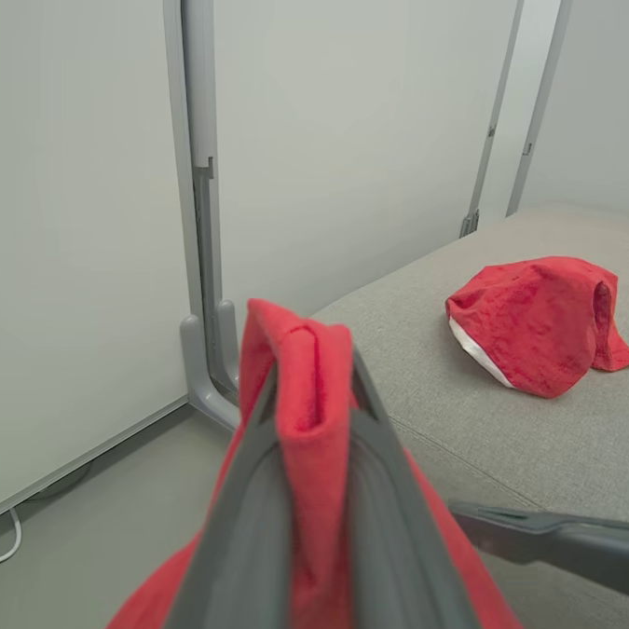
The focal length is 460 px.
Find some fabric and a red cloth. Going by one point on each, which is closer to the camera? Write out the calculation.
Fabric: at (575, 453), depth ≈ 40.7 cm
Red cloth: at (534, 306), depth ≈ 46.2 cm
Comparison: 40.7 < 46.2
Closer: fabric
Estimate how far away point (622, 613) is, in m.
0.339
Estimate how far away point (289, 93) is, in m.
0.769
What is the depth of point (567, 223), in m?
1.006
